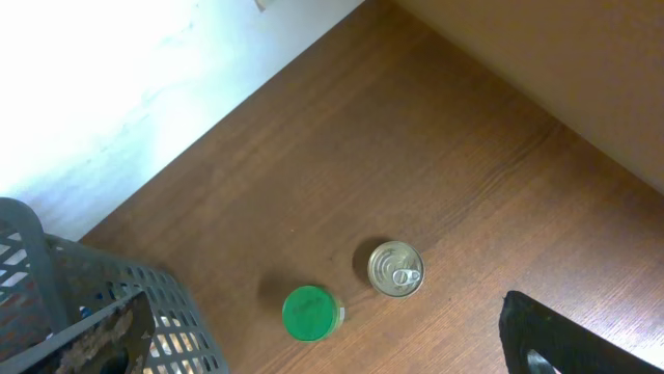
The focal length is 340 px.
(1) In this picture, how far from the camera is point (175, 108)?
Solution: 55.8 centimetres.
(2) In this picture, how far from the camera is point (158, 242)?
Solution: 58.3 centimetres.
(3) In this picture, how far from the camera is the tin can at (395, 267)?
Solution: 45.8 centimetres.
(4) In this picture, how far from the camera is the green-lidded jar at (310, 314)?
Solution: 41.3 centimetres.
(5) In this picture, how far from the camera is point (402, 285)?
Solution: 44.9 centimetres.
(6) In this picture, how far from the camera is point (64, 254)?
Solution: 33.1 centimetres.
